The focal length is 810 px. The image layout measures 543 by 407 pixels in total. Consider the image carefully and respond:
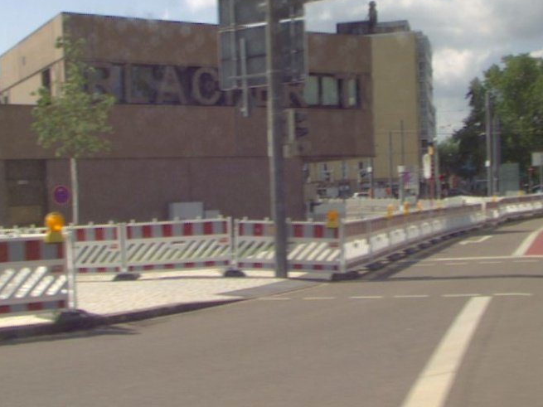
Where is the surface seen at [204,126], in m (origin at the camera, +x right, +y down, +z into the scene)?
(-2.45, -2.68, 29.39)

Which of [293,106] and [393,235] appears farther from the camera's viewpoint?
[293,106]

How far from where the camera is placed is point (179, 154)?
28846 millimetres

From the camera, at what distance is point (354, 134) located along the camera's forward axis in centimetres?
3288

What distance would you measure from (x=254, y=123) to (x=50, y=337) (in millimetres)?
21434

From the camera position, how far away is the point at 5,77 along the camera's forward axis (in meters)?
33.7

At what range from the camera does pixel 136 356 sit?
7766mm

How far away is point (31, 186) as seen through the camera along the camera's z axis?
86.5 ft

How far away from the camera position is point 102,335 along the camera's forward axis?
9.33 m

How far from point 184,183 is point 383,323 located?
66.1 feet

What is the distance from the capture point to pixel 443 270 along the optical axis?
16.0 metres

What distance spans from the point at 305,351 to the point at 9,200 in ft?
66.5

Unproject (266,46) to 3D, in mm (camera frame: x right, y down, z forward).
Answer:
(-113, -3003, 16306)

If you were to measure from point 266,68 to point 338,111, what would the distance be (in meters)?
16.5

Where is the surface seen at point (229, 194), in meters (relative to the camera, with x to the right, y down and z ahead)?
(-1.60, -0.32, 29.89)

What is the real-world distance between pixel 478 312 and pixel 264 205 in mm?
21011

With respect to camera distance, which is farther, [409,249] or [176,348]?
[409,249]

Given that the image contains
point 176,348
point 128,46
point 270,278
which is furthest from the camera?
point 128,46

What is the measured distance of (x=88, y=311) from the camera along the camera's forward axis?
33.6ft

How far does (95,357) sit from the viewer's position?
307 inches

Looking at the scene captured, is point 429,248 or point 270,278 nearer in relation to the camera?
point 270,278

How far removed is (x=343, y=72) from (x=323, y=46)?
1.33m

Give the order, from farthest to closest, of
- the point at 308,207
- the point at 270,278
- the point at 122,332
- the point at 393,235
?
1. the point at 308,207
2. the point at 393,235
3. the point at 270,278
4. the point at 122,332
